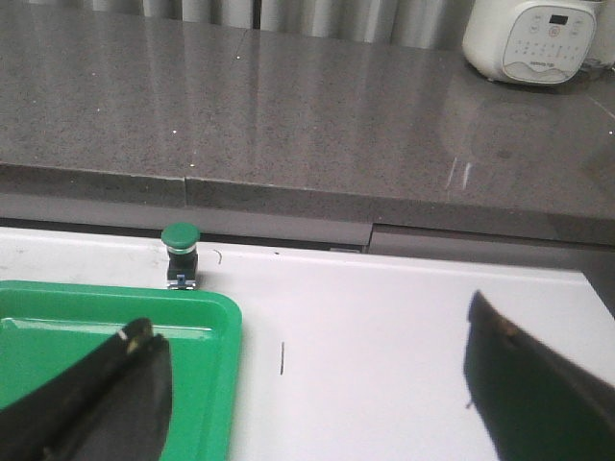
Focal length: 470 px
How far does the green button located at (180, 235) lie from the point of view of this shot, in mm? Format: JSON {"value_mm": 484}
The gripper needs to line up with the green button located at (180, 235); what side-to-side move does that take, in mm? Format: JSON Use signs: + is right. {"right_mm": -133}
